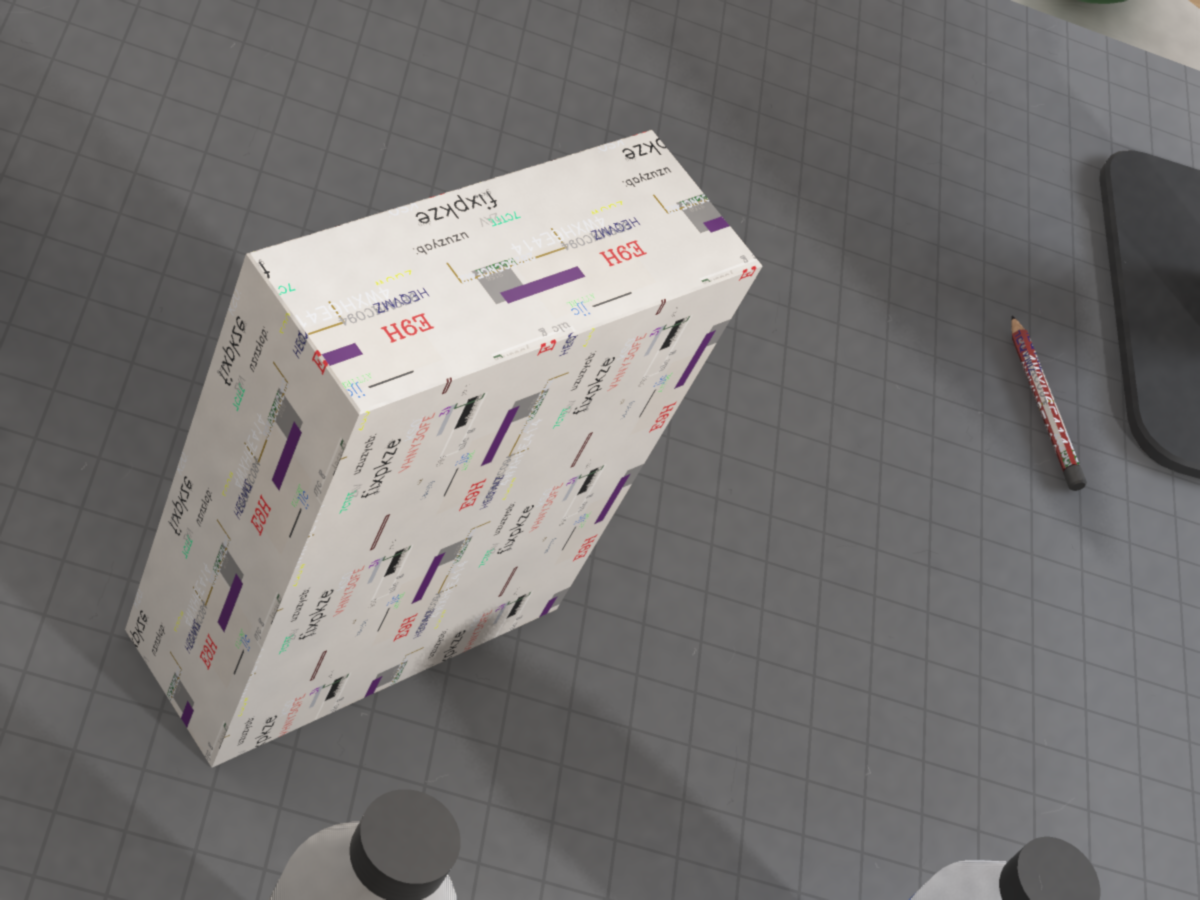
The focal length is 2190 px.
> Tell me if the pencil at [1047, 407] is beyond 60 cm from the camera. Write 1 for yes and 0 for no.
1
> Where along the depth axis is the box at [424, 432], counting from the camera?
Depth: 67.4 cm.
> What depth does the camera see the point at [700, 239] at?
Approximately 72.6 cm.
> Which one is deeper in the image, the point at [476, 543] or the point at [308, 421]?
The point at [476, 543] is deeper.
> Depth of the point at [542, 604] from the viewer?
The depth is 87.7 cm.
> Tell me how far into the scene the point at [849, 669] sits, measured from the camera.
Estimated at 92.7 cm.
